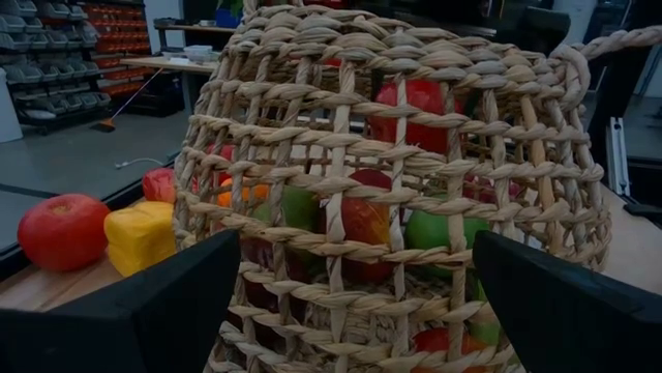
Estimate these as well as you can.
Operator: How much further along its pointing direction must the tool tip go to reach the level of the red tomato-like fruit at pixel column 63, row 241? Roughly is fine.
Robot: about 7 inches
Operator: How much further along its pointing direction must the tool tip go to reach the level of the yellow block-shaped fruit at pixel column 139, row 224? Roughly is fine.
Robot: about 7 inches
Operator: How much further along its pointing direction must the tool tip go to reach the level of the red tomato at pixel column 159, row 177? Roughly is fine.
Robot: about 12 inches
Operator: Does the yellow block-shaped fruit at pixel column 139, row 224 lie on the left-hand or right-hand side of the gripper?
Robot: left
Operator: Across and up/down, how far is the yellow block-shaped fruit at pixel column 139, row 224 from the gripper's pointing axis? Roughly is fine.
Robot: left by 7 inches, then down by 3 inches
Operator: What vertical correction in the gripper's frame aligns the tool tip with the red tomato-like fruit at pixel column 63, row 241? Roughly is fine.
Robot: down by 4 inches
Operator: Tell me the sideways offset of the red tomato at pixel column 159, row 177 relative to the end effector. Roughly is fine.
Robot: left by 9 inches
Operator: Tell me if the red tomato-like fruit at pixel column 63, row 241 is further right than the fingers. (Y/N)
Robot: N
